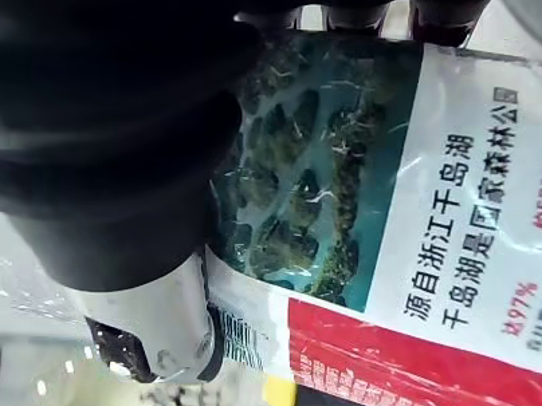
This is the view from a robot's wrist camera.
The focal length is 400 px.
The label near (464, 243) is how far from the camera? Reply in plain English.
I'd say 2.8 inches.
i need the depth for the surface at (337, 286)
Reply in plain English.
Approximately 3.1 inches.
Give the 3D distance separating the surface at (389, 160) and the surface at (421, 248). Reply in plain English.
approx 0.7 inches
What is the distance between the camera and the surface at (432, 62)? Reply in plain English.
Estimated at 3.2 inches.
distance camera the surface at (389, 160)
Reply in plain English.
Its depth is about 3.0 inches.
In three-dimensional space, how far apart are the surface at (432, 62) and the label near (464, 243)? Reply in plain English.
Roughly 1.4 inches.
